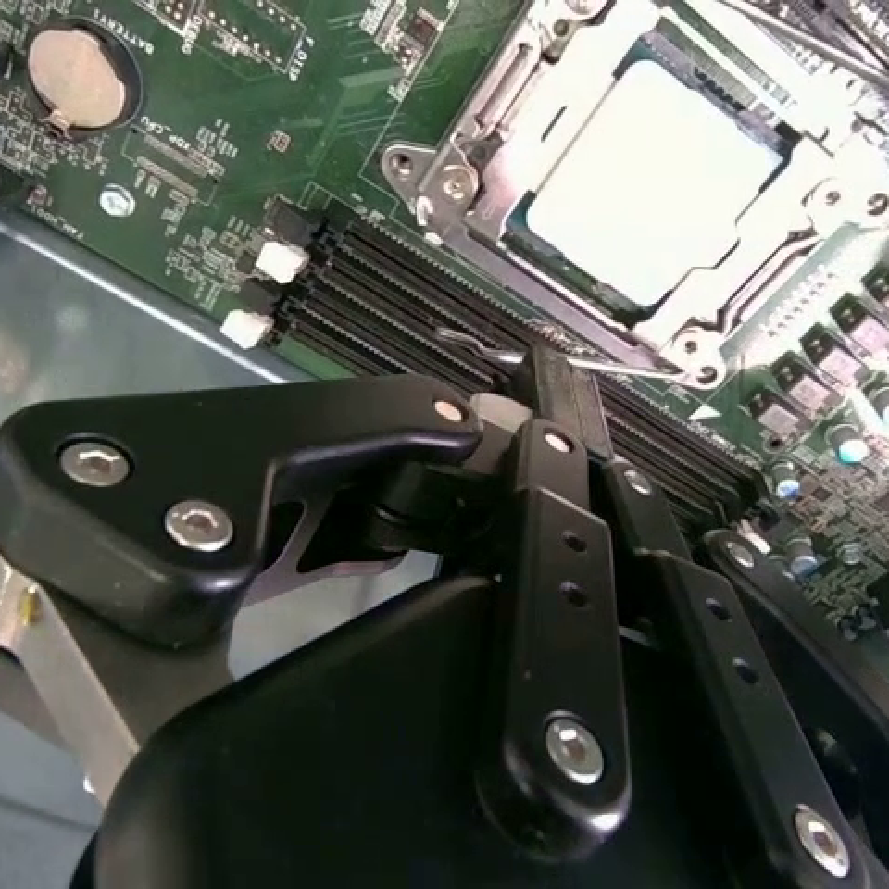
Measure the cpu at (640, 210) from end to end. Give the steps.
Physical span ≈ 4.3 cm
Endpoints: (592, 277), (715, 107)
Apparent span = sqrt((715 - 592)^2 + (277 - 107)^2) = 210 px
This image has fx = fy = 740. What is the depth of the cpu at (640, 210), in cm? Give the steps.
Depth = focal length * physical span / apparent span = 740 * 4.3 / 210 = 15.2 cm
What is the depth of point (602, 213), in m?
0.16
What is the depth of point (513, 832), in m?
0.06
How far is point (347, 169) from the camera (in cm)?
16.8
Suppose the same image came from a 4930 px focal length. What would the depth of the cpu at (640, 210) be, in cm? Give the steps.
Depth = focal length * physical span / apparent span = 4930 * 4.3 / 210 = 100.9 cm
